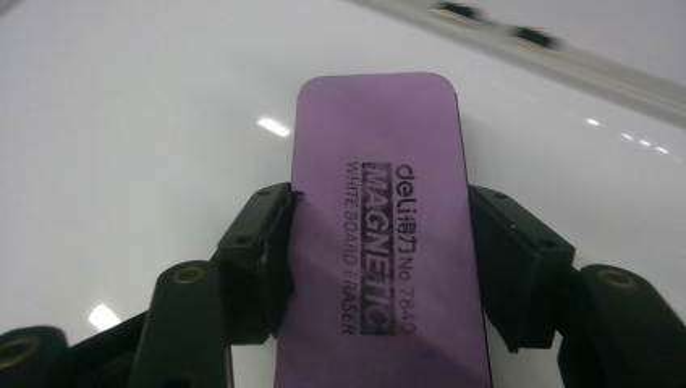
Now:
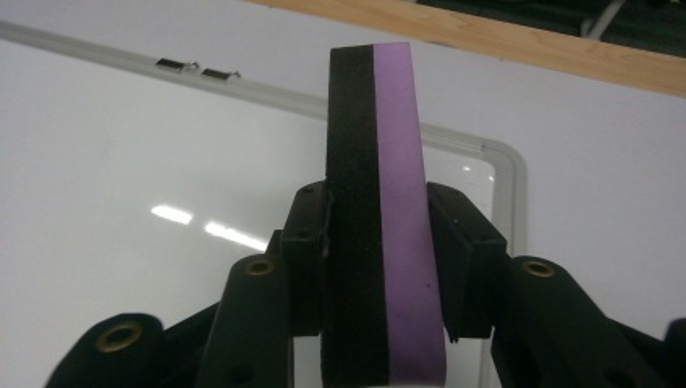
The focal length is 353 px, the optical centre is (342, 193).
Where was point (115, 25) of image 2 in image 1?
out of view
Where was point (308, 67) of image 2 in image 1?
[661, 29]
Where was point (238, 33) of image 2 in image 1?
out of view
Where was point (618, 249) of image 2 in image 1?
out of view
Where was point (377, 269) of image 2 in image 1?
moved
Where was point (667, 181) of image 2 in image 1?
out of view
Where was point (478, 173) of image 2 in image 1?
out of view
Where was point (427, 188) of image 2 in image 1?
on the gripper
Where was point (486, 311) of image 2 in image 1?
on the gripper
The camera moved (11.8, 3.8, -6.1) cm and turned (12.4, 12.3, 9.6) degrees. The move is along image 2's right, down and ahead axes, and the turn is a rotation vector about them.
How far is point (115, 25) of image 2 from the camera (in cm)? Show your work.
In image 1: out of view, so can't triangulate
Depth by eye ~ 27.9 cm
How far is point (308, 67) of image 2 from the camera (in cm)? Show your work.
In image 1: (661, 29)
Lens distortion: small
Without the rotation = (661, 29) rotated by (-12.4, -12.3, -9.6) degrees = (509, 96)
Parallax in x = 509 - 308 = 201 px
Pixels from centre = 509 - 342 = 167 px
Depth = (focal length * move right - pixels from centre * move ahead) / parallax = (353 * 11.8 - 167 * (-6.1)) / 201 = (4165.4 - (-1018.7)) / 201 = 5184.1 / 201 = 25.8 cm
